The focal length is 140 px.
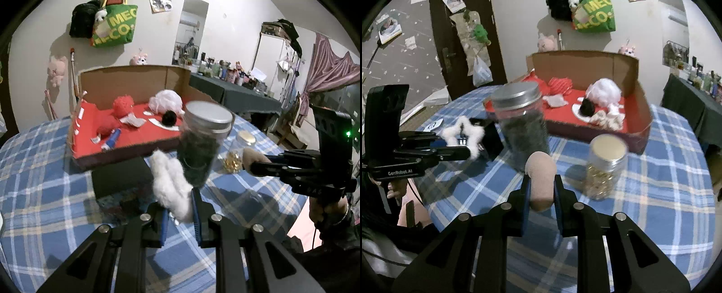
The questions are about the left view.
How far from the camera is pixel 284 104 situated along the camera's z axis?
1.705 m

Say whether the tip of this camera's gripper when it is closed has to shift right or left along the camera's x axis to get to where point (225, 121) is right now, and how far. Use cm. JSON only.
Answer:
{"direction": "right", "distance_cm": 4.8}

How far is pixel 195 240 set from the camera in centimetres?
15.4

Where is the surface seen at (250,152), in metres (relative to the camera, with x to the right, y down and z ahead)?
(0.096, -0.006, 0.174)

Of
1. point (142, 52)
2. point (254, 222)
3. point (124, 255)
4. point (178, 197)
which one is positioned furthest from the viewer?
point (142, 52)

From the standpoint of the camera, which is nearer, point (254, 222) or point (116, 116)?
point (254, 222)

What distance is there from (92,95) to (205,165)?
1.269ft

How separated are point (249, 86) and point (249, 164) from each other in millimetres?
1567

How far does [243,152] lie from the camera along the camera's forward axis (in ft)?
0.584

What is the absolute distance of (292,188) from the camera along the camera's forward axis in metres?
0.117

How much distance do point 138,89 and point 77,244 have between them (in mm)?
438

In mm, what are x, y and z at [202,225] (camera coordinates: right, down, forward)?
(14, 42, 75)

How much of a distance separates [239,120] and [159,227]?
19.55 inches

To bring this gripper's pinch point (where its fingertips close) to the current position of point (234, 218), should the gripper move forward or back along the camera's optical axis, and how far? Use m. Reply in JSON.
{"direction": "forward", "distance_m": 0.054}

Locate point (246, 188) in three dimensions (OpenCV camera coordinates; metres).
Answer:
(0.125, 0.060, 0.235)

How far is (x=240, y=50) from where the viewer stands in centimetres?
132.1

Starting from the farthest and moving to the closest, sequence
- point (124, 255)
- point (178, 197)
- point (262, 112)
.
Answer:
point (262, 112)
point (178, 197)
point (124, 255)

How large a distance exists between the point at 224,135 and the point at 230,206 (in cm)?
11.9

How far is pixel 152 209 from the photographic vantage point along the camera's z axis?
90 mm

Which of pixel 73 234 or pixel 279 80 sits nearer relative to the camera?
pixel 73 234

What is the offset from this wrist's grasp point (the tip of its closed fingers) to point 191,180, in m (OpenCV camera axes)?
(0.015, -0.001, 0.063)

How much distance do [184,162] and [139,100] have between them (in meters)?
0.347

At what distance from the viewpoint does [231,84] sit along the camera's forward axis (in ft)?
3.682

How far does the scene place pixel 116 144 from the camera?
260mm

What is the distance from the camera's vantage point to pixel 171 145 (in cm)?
26.4

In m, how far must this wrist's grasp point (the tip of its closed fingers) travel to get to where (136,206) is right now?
0.065

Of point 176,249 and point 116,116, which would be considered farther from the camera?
point 116,116
